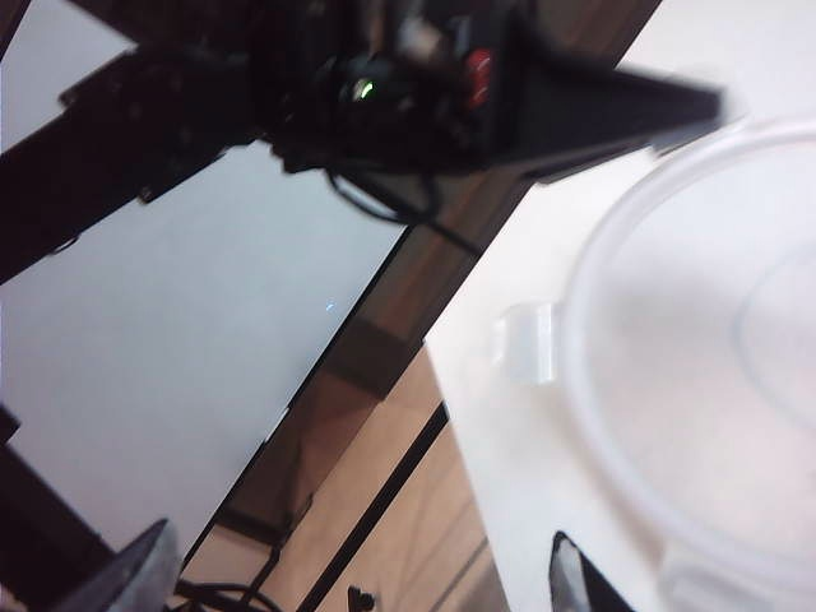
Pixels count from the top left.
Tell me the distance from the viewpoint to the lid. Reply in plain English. It's 0.310 metres away.
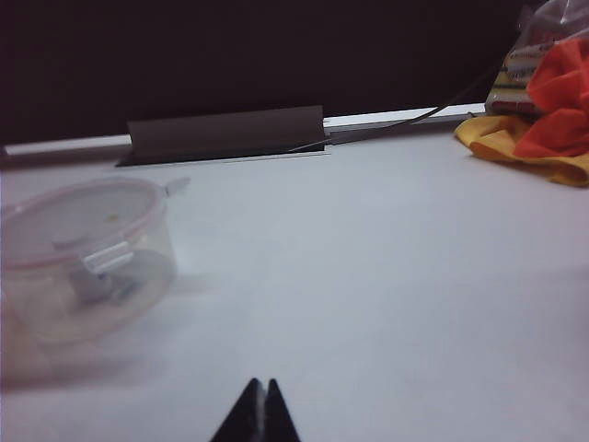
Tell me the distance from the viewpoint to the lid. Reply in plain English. It's 0.408 metres away.
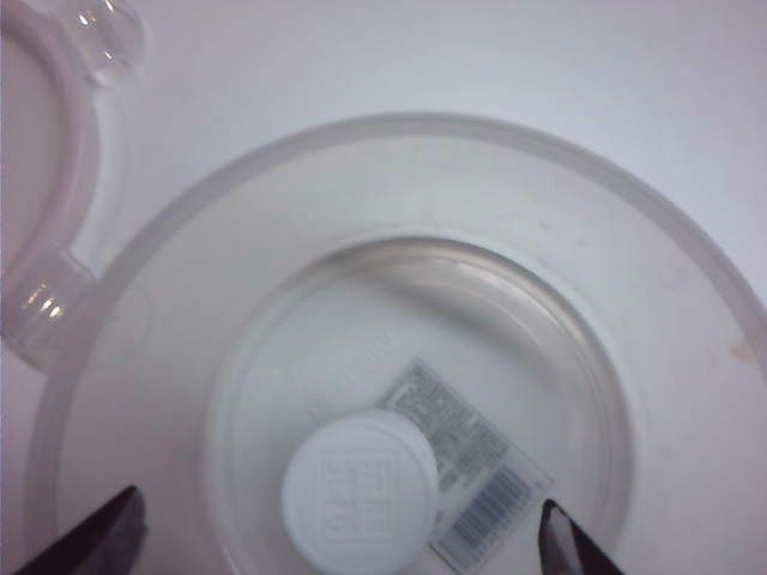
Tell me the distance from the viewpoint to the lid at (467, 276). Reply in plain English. It's 0.188 metres away.
